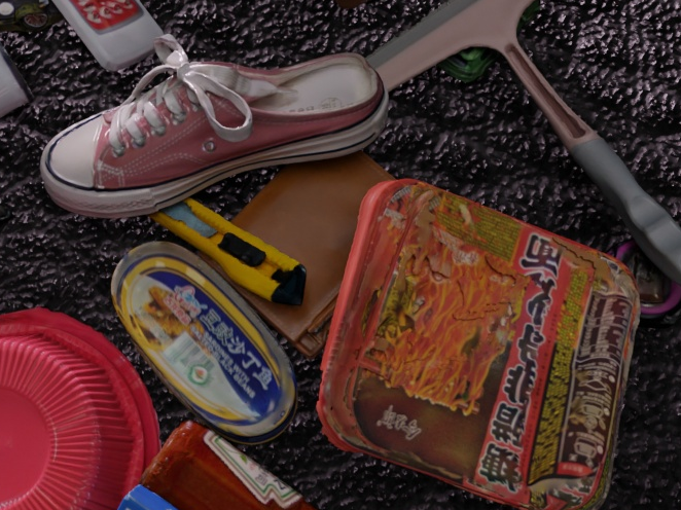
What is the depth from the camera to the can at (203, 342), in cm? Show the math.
Opposite edges: (127, 253), (283, 429)
Real span across the view ≈ 15.2 cm
Apparent span = √((283 − 127)² + (429 − 253)²) = 235 px
Focal length ≈ 940 px
Distance = focal length × real span ÷ apparent span = 940 × 15.2 ÷ 235 = 60.8 cm
